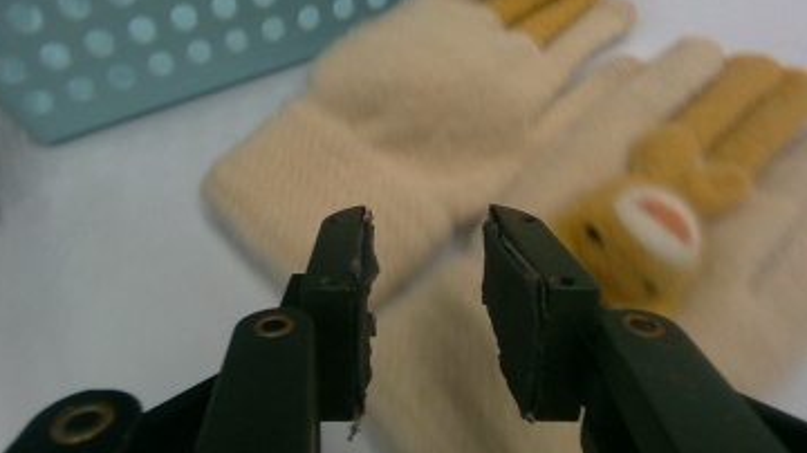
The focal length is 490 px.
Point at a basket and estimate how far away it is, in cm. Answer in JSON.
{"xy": [95, 34], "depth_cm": 16.8}
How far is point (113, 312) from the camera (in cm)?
15.8
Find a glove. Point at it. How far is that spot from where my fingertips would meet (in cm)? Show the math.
Where the fingertips would meet: at (425, 247), depth ≈ 11.2 cm
Glove: at (402, 137), depth ≈ 16.4 cm
Forward = object depth - fingertip depth = 16.4 - 11.2 = 5.2 cm
Right of the fingertips ≈ -0.4 cm
Down from the fingertips ≈ -3.4 cm
Straight-line distance = √(forward² + right² + down²) = √(5.2² + (-0.4)² + (-3.4)²) = 6.2 cm
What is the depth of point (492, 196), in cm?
15.9
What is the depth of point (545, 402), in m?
0.078
